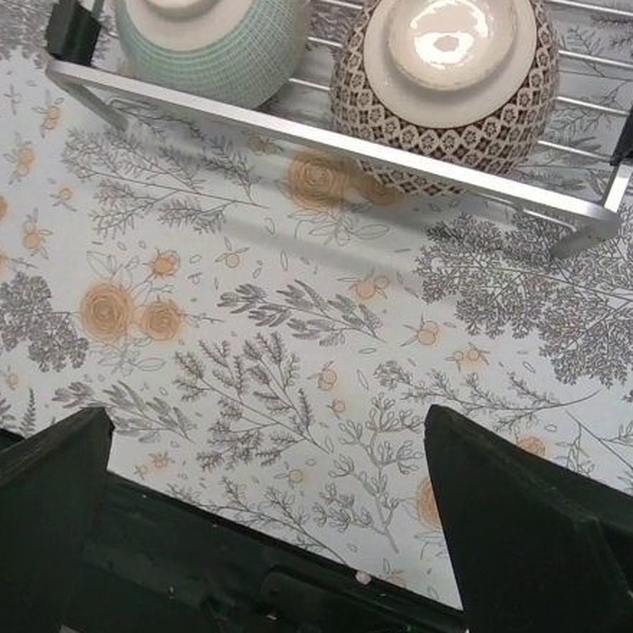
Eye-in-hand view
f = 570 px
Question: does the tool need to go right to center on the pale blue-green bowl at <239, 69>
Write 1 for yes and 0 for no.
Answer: 0

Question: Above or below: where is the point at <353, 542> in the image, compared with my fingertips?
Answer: Below.

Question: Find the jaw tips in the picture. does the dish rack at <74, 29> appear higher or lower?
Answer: Higher.

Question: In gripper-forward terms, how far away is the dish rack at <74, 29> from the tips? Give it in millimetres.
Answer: Around 240 millimetres.

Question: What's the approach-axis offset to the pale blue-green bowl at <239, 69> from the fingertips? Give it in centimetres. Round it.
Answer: Around 21 centimetres.

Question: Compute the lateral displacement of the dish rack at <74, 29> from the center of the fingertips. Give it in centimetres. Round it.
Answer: Left by 11 centimetres.

